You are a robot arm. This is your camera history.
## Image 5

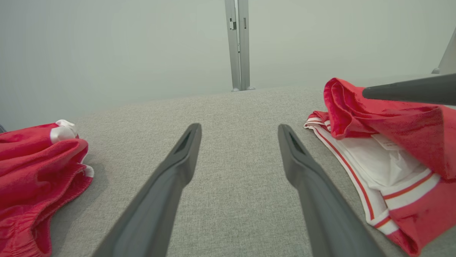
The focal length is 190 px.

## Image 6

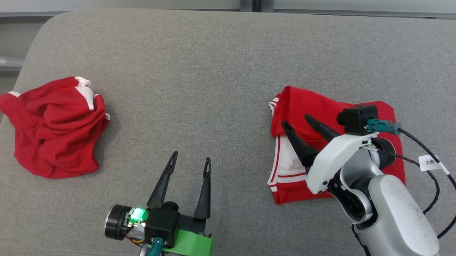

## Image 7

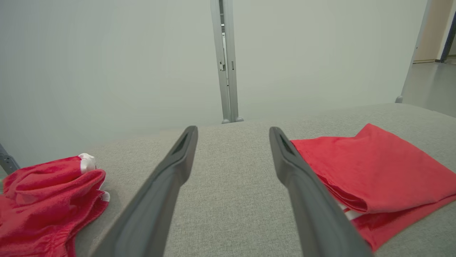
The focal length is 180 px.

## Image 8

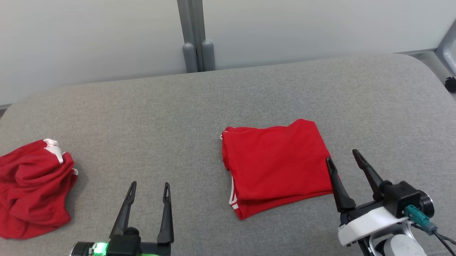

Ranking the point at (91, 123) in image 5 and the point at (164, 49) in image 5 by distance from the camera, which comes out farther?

The point at (164, 49) in image 5.

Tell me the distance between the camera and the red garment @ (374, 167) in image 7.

About 23.4cm.

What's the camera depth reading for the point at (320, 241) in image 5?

About 6.4cm.

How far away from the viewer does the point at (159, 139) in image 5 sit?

About 30.8cm.

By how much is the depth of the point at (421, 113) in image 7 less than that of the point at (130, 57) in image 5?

20.7cm.

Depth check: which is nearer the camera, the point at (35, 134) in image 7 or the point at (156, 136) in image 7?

The point at (156, 136) in image 7.

